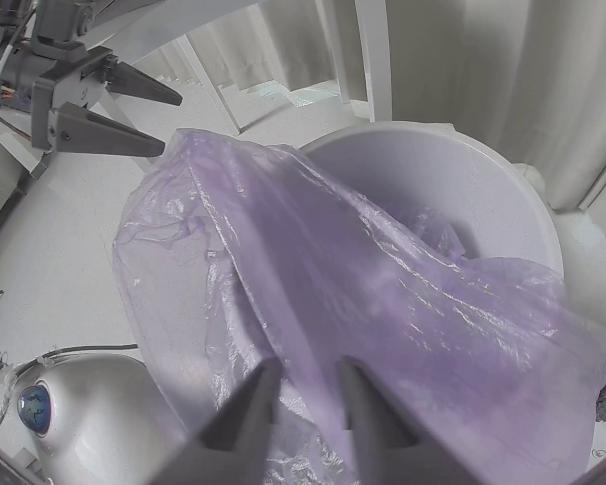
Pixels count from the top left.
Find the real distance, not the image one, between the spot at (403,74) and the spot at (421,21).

Estimated: 0.111 meters.

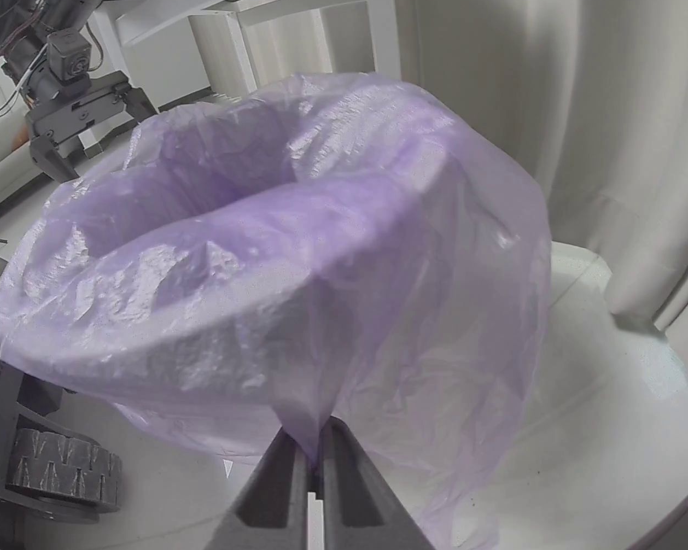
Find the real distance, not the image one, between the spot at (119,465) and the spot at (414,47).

Estimated: 0.651 meters.

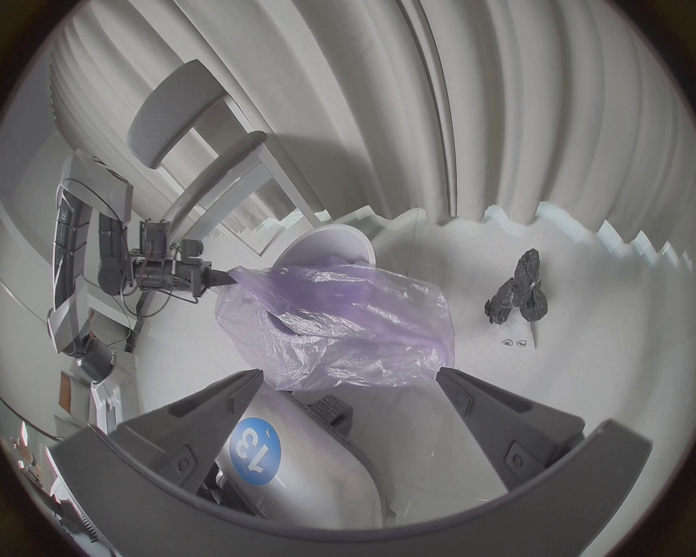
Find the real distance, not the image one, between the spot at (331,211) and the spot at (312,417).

Estimated: 0.655 meters.

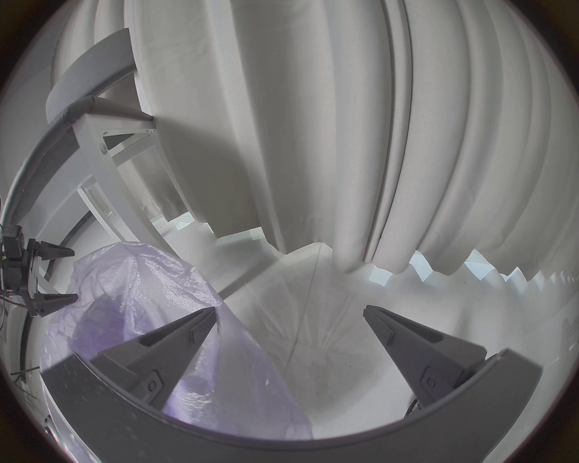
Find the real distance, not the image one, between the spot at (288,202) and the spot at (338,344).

Estimated: 0.292 meters.

